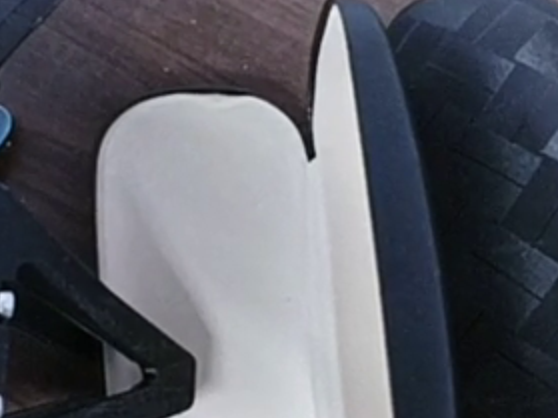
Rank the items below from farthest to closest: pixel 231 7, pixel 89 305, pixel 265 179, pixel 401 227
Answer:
pixel 231 7 > pixel 265 179 > pixel 89 305 > pixel 401 227

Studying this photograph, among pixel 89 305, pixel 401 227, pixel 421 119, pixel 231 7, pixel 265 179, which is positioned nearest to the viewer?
pixel 401 227

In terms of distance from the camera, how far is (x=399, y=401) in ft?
0.37

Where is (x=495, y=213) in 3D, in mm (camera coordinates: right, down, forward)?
(51, 0, 157)

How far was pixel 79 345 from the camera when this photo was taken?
18.5cm

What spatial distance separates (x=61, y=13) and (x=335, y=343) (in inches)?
6.19

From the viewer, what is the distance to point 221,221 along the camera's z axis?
0.19 meters

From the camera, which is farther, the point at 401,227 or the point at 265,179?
the point at 265,179

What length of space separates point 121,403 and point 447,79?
11.5cm

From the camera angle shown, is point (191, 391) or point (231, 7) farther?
point (231, 7)

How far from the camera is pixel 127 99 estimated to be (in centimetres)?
22.1

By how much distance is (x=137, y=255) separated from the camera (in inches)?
7.21

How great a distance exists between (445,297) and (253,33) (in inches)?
5.25

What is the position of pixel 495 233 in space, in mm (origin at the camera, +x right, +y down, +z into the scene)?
(51, 5, 155)

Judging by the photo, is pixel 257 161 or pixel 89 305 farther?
pixel 257 161

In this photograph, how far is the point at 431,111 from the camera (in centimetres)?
17.0

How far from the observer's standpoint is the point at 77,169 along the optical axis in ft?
0.71

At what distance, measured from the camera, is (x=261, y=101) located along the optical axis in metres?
0.19

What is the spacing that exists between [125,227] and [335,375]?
70 millimetres

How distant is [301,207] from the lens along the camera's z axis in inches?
7.47

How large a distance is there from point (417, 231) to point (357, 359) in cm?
3.6

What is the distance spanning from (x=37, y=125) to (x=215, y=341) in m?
0.10

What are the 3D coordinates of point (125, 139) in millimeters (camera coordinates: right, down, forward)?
(-43, -20, 186)
